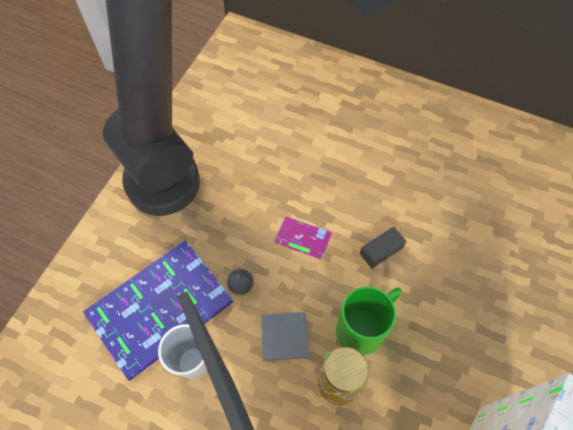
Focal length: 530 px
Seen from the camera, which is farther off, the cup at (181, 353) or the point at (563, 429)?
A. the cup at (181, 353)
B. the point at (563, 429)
A
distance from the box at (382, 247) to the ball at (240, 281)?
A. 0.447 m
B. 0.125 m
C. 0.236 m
C
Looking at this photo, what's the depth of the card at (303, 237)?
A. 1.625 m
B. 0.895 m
B
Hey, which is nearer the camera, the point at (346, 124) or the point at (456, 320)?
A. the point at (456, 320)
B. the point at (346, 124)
A
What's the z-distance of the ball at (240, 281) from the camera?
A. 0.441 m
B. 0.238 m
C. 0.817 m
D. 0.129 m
C
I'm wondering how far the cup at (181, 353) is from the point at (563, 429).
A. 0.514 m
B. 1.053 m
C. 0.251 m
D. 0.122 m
A
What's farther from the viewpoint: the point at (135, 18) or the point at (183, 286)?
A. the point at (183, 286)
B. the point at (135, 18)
A
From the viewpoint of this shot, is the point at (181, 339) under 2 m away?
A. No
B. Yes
B
